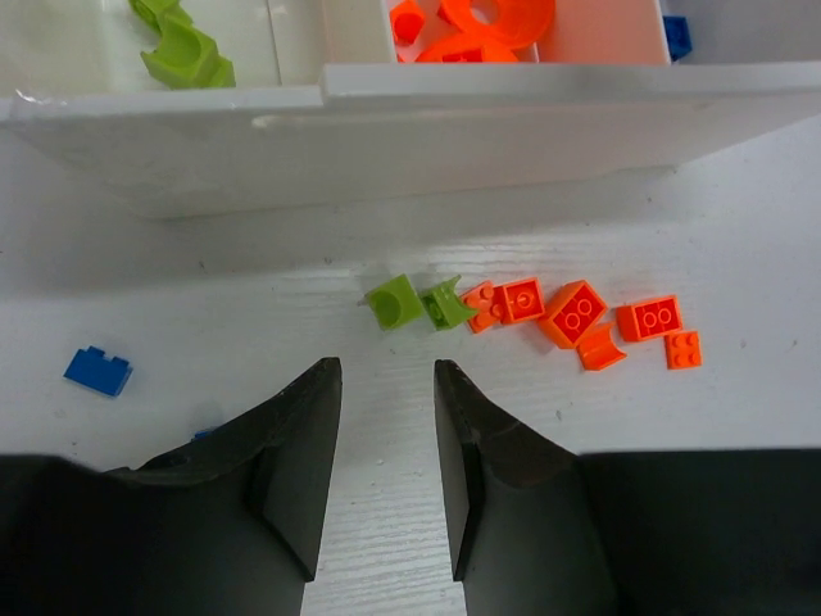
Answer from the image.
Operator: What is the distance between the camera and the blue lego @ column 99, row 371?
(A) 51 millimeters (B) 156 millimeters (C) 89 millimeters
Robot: B
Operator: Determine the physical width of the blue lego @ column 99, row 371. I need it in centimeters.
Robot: 1.2 centimeters
